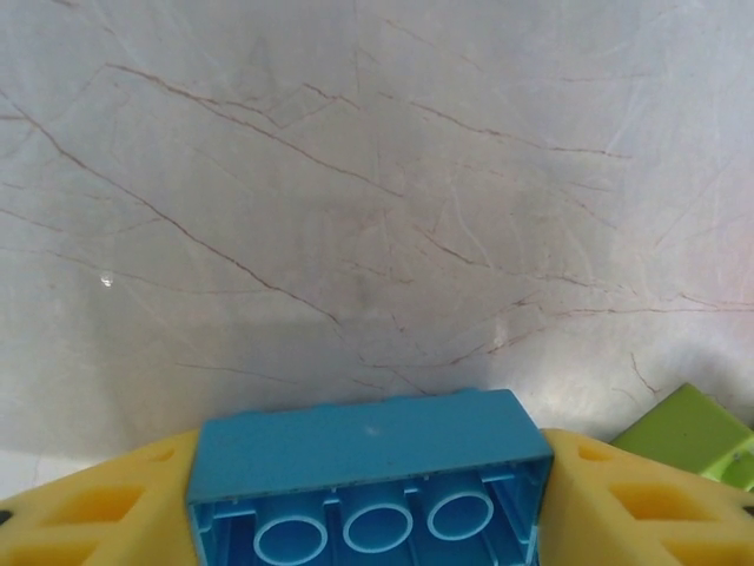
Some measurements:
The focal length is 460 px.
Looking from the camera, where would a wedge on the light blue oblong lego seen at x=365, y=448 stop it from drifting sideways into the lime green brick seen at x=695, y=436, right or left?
right
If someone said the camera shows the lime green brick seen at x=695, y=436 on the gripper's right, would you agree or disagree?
agree
